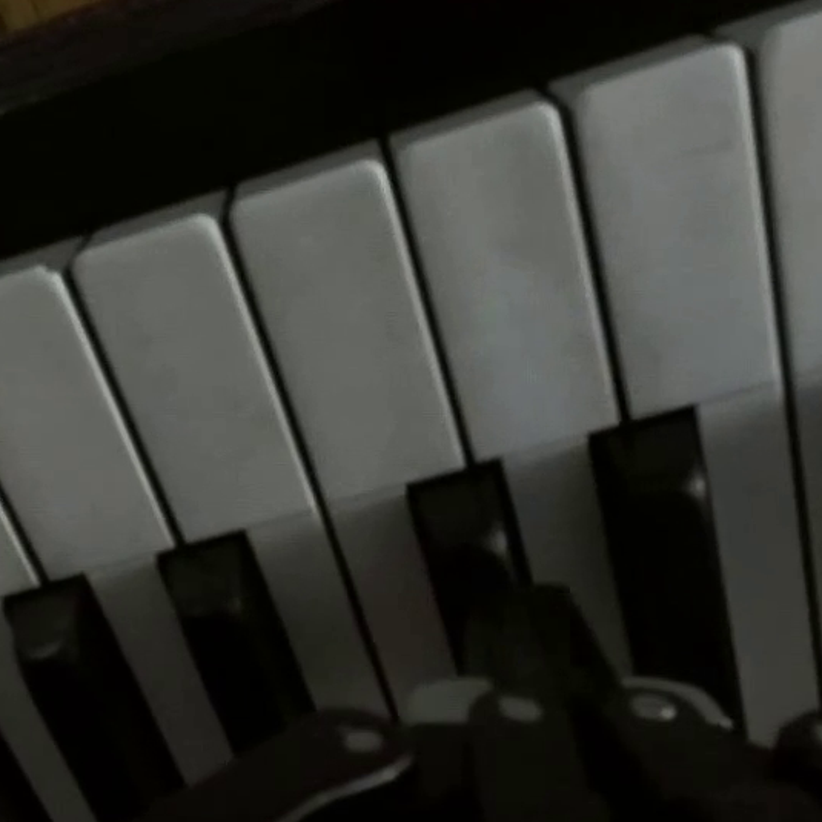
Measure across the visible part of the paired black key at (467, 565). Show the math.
Actual size ≈ 1.4 cm
Edges: (429, 576), (520, 550)
Apparent size = sqrt((520 - 429)^2 + (576 - 550)^2) = 95 px
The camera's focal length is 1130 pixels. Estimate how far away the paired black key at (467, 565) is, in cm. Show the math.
Distance = focal length * actual size / apparent size = 1130 * 1.4 / 95 = 16.7 cm
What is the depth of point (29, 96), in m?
0.164
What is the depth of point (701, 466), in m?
0.164
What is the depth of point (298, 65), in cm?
15.7
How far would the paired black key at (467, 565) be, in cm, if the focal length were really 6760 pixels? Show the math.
Distance = focal length * actual size / apparent size = 6760 * 1.4 / 95 = 99.6 cm
